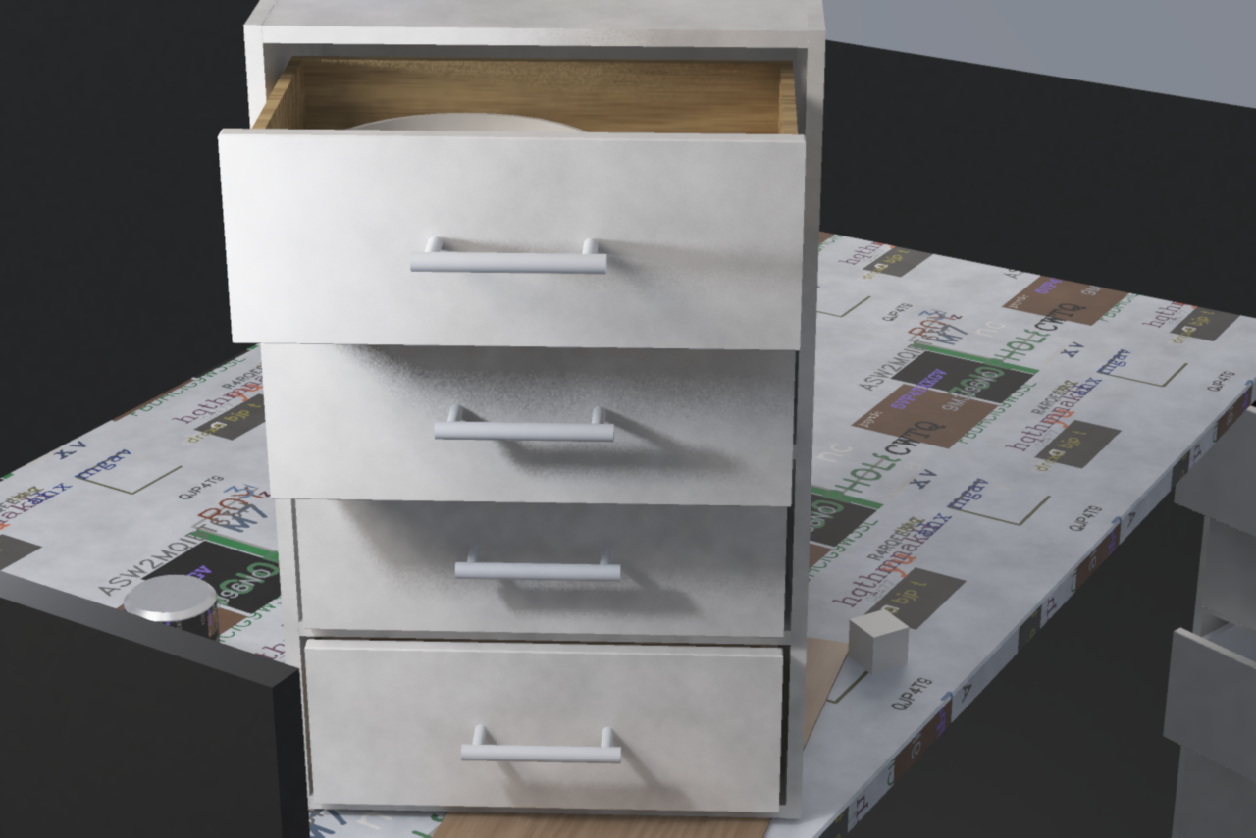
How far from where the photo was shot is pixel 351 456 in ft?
5.150

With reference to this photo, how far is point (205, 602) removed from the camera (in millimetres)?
1818

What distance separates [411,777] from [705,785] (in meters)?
0.203

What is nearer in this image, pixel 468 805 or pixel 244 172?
pixel 244 172

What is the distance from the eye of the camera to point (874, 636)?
1951mm

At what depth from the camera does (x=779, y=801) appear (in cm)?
177.8

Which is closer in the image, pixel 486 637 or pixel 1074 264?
pixel 486 637

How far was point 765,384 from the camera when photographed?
1.539 meters

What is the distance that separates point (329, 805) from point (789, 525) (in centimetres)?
37.8

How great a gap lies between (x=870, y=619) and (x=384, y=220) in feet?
2.285

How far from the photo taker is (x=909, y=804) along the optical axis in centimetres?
334.4

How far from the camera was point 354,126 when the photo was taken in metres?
1.636

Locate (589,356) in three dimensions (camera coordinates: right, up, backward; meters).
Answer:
(-0.023, 0.038, -1.536)

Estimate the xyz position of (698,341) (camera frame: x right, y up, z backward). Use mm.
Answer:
(40, 44, -1442)

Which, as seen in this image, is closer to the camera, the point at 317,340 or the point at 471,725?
the point at 317,340

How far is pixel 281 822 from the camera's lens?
3.841 feet

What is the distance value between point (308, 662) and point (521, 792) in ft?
0.571
